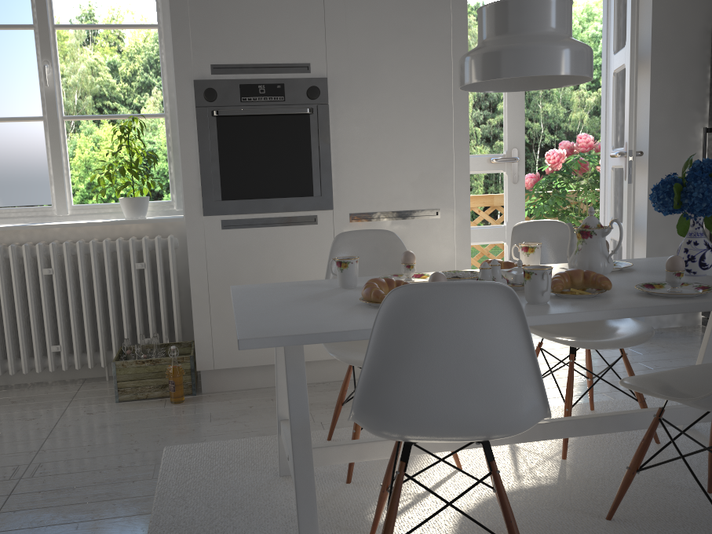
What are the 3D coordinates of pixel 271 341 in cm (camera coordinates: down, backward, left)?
(17, -156, 19)

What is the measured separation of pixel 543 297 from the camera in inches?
70.8

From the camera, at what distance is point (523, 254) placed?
7.81ft

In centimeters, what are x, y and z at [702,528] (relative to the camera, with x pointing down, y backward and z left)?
(72, -193, -96)

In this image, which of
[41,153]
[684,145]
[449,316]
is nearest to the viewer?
[449,316]

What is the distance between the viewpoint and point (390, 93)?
3309 millimetres

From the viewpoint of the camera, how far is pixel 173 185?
12.5 feet

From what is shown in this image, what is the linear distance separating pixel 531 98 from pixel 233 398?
11198mm

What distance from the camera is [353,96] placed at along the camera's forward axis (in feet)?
10.7

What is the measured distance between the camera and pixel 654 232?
4.24 m

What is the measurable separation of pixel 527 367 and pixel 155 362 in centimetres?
223

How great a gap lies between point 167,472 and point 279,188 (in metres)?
1.41

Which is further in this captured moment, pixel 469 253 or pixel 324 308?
pixel 469 253

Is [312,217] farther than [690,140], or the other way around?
[690,140]

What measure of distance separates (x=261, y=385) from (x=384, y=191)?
1123 mm

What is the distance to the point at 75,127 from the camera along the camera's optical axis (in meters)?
11.1

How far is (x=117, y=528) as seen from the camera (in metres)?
2.05

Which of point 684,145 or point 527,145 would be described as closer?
point 684,145

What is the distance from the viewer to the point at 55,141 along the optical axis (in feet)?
12.0

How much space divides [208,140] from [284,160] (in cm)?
36

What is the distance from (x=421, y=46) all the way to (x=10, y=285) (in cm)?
237

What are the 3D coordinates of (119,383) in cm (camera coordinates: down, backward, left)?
(55, -323, 111)

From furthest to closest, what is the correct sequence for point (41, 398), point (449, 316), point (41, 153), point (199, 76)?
1. point (41, 153)
2. point (41, 398)
3. point (199, 76)
4. point (449, 316)
